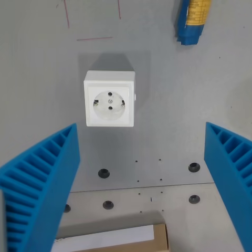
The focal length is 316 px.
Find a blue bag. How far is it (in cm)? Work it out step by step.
Location: (191, 20)
Edge pixels: (177, 18), (204, 24)
Apparent size = √((204 - 177)² + (24 - 18)²) = 28 px
True size ≈ 3.3 cm
Distance = focal length × true size / apparent size = 316 × 3.3 / 28 = 37.2 cm
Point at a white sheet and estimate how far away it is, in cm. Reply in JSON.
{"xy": [113, 238], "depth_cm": 52.6}
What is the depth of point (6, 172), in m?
0.10
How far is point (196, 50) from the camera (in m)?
0.42
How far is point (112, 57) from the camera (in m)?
0.42
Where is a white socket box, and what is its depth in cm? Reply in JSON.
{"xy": [109, 98], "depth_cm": 40.6}
